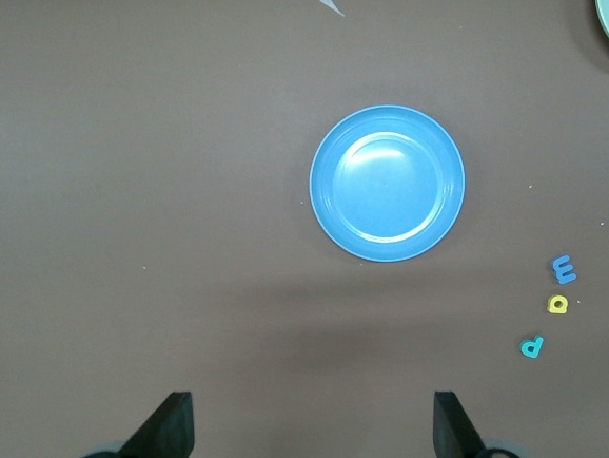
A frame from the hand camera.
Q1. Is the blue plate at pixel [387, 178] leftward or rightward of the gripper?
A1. Right.

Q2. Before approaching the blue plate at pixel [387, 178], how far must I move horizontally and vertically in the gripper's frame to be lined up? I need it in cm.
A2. Right by 7.1 cm, then up by 11.7 cm.

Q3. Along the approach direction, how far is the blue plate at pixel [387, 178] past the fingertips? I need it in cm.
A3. About 38.3 cm.

